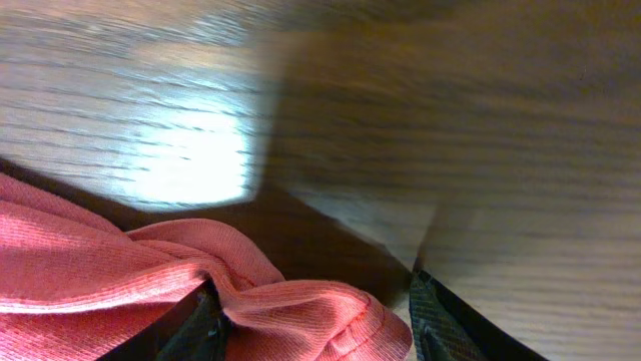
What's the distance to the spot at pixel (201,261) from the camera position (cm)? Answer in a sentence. The spot at pixel (201,261) appears at a camera distance of 8.4 cm.
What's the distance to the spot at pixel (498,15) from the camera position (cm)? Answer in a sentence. The spot at pixel (498,15) appears at a camera distance of 6.4 cm.
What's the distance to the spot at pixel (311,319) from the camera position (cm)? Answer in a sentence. The spot at pixel (311,319) appears at a camera distance of 8.6 cm.
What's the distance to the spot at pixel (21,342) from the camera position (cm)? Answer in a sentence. The spot at pixel (21,342) appears at a camera distance of 8.3 cm.
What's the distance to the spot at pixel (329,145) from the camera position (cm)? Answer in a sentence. The spot at pixel (329,145) appears at a camera distance of 7.8 cm.
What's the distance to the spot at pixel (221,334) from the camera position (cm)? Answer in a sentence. The spot at pixel (221,334) appears at a camera distance of 8.7 cm.
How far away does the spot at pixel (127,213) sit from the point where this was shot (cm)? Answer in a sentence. The camera sees the spot at pixel (127,213) at a depth of 9.0 cm.
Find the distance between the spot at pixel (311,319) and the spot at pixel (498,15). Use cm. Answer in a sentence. The spot at pixel (498,15) lies at a distance from the spot at pixel (311,319) of about 8.2 cm.
